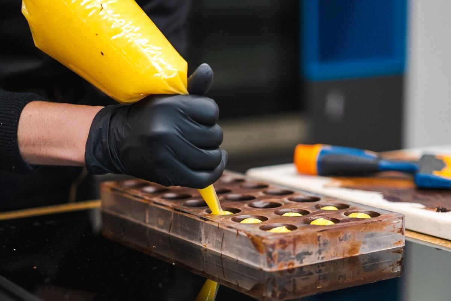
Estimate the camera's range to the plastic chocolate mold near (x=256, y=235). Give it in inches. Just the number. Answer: 25.9
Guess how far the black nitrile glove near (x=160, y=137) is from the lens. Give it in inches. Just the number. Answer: 27.6
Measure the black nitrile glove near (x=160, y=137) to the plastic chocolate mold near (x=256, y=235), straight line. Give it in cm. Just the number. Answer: 11.0
